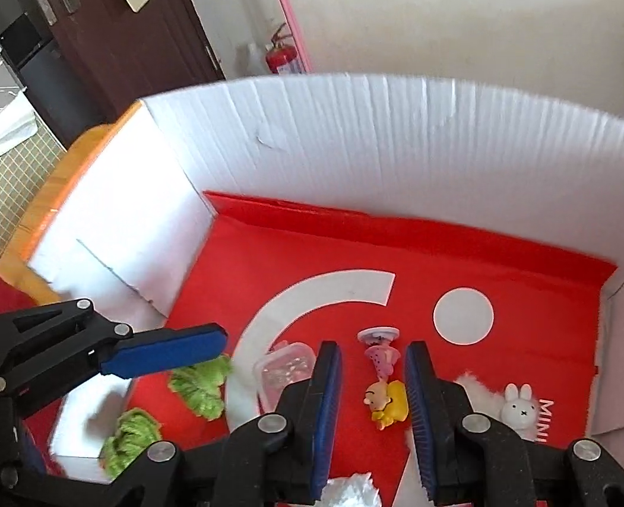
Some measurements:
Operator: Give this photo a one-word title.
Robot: Gripper
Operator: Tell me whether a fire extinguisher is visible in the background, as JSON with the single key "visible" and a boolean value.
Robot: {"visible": true}
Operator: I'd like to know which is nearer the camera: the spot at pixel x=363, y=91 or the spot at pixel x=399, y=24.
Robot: The spot at pixel x=363, y=91.
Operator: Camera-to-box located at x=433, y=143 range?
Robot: 14.5 centimetres.
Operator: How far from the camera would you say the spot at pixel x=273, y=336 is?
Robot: 20.6 centimetres.
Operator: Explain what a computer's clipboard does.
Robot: It temporarily holds text, images or files that you copy or cut so you can paste them elsewhere.
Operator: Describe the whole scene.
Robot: Black gripper fingers with blue pads reach over an open cardboard box with white sides and a red bottom marked with white shapes. Inside are a small doll-like figure in pink and yellow, a clear plastic container, green leafy items, crumpled silvery material and something white and fluffy. Beyond the box are a pale wall, a dark door and a red fire extinguisher.
